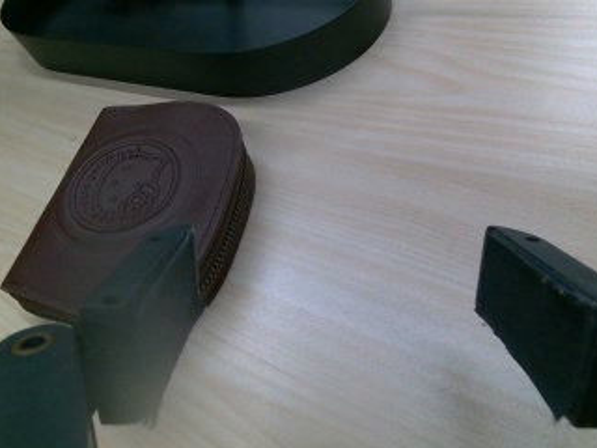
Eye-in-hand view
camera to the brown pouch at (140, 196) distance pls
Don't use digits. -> Seventeen centimetres.
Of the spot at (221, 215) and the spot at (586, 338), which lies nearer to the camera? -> The spot at (586, 338).
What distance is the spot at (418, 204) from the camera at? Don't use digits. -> Seventeen centimetres.
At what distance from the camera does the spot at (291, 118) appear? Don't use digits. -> Twenty-one centimetres.
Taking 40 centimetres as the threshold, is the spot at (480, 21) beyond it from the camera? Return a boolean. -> False
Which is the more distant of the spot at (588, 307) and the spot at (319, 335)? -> The spot at (319, 335).
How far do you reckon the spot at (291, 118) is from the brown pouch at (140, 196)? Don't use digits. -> Nine centimetres.
